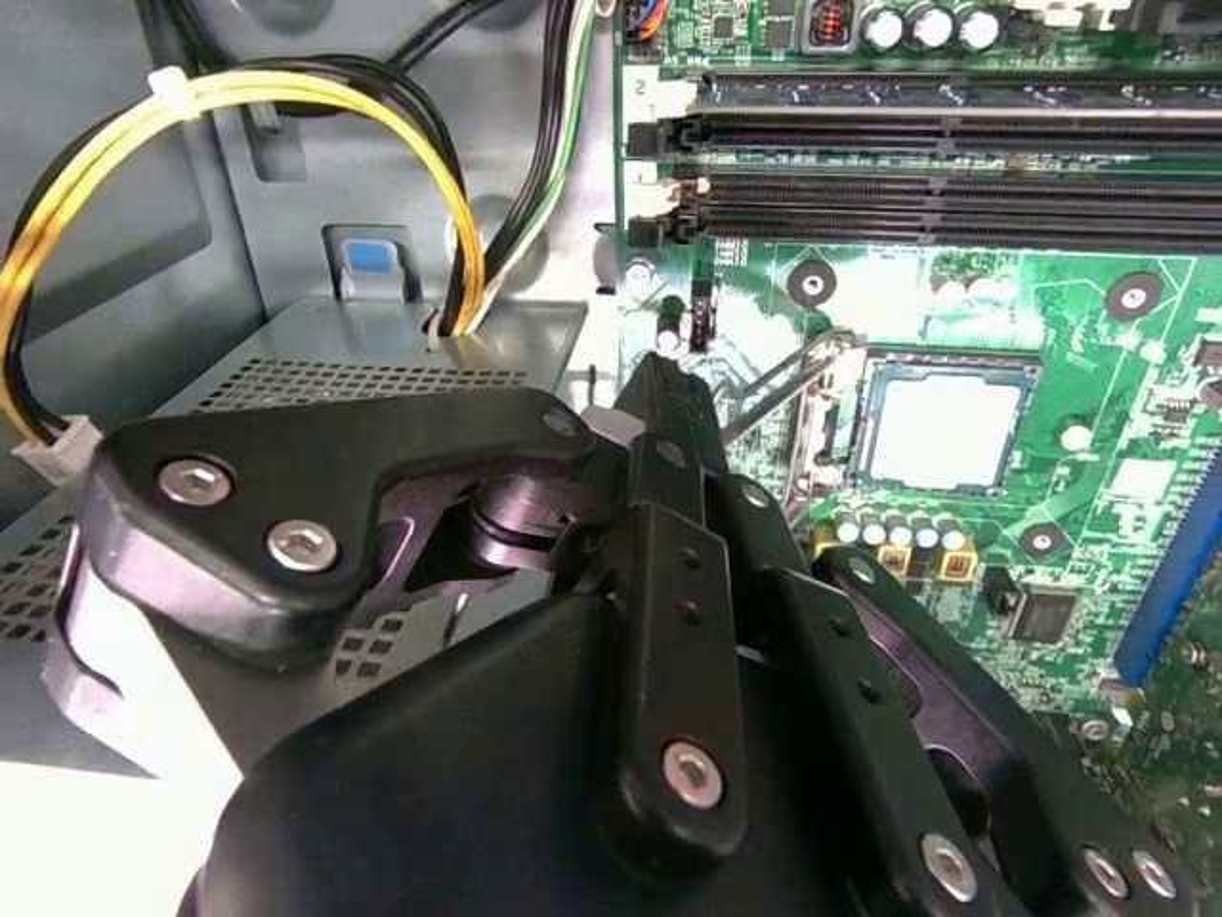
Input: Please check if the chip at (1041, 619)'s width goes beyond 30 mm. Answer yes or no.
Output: no
